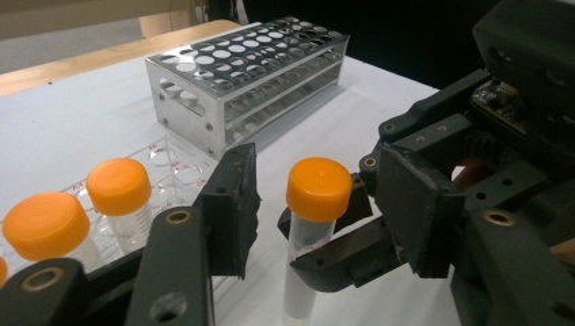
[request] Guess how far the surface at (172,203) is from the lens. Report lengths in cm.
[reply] About 16.7 centimeters
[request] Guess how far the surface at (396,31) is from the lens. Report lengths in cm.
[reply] About 97.3 centimeters
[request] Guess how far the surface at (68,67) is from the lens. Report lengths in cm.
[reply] About 43.6 centimeters
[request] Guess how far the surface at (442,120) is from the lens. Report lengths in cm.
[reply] About 12.7 centimeters
